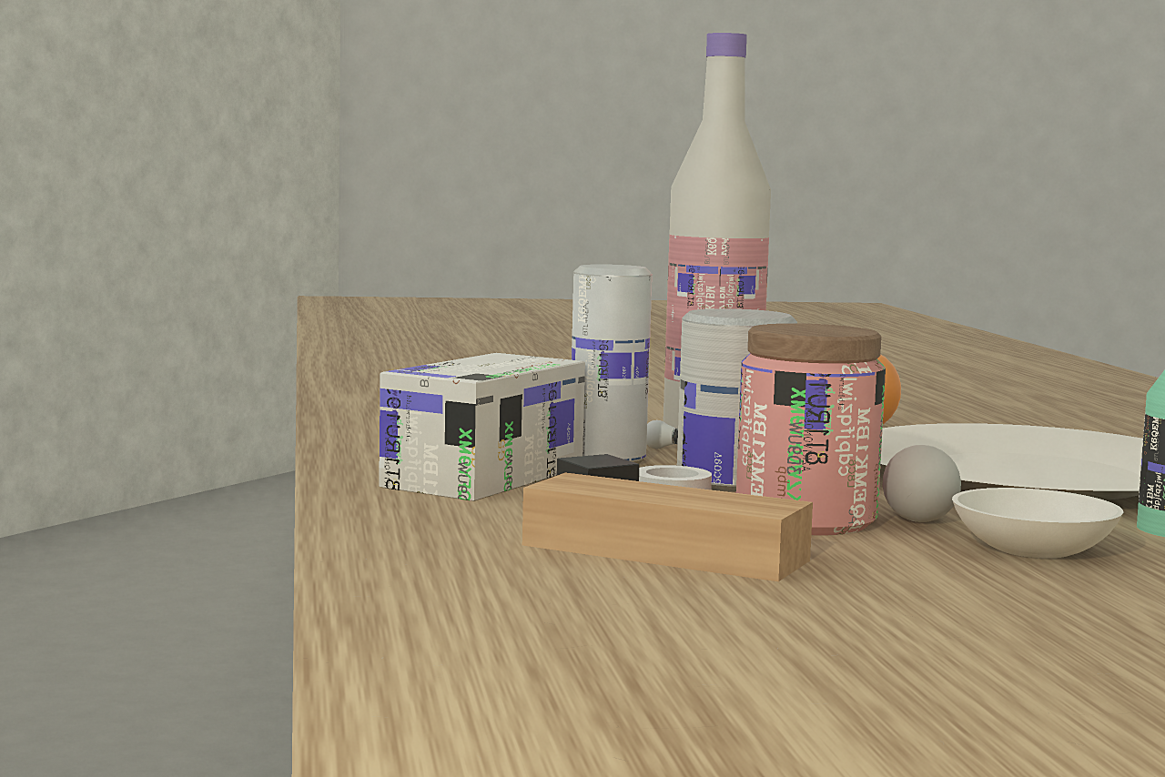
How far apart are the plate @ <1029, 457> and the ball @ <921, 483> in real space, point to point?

260 millimeters.

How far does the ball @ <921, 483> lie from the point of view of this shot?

955 millimeters.

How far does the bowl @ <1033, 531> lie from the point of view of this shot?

873 millimeters.

